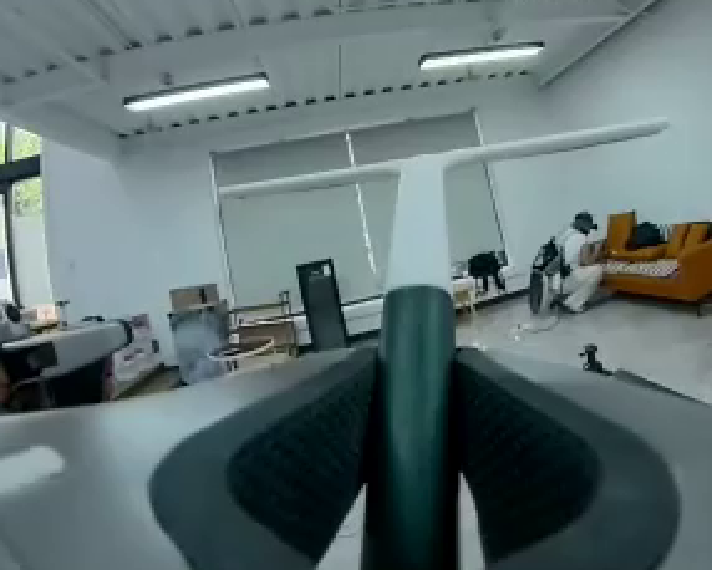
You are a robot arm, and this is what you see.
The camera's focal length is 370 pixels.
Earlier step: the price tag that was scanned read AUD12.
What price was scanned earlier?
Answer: The scanned price was AUD12.
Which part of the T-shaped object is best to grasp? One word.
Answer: Stem
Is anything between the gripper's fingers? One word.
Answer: Yes
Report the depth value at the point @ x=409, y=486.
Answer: 0.11 m
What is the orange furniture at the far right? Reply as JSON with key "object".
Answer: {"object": "sofa"}
